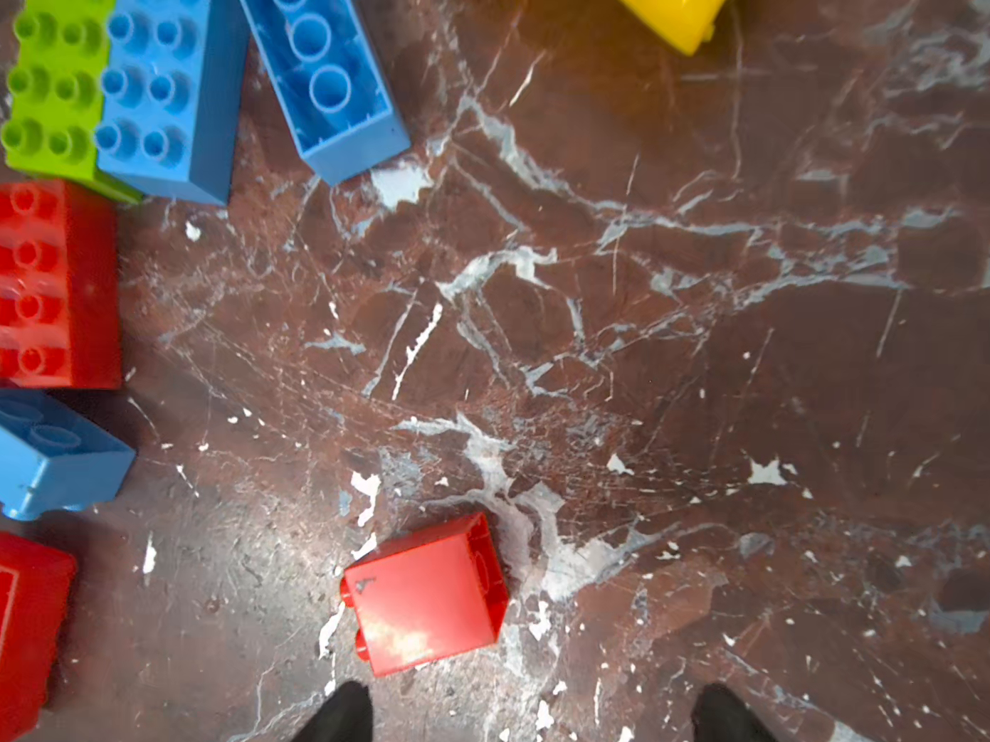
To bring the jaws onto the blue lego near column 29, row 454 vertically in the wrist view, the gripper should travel 0.014 m up.
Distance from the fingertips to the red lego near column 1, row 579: 0.194 m.
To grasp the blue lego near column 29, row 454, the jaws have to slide left.
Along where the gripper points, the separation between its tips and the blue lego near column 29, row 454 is 0.067 m.
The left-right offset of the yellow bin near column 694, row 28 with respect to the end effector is 0.043 m right.
